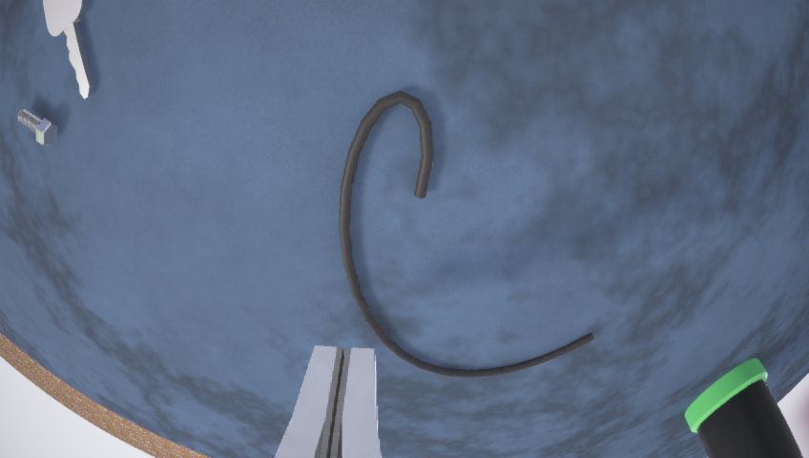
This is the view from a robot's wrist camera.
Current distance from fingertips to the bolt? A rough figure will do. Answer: 0.15 m from the fingertips.
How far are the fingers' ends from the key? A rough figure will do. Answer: Roughly 0.15 m.
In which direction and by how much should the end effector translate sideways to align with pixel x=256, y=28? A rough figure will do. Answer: It's 0.02 m to the left.
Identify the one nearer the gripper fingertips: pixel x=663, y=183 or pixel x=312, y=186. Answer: It would be pixel x=312, y=186.
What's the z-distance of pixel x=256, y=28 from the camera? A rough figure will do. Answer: Roughly 0.08 m.
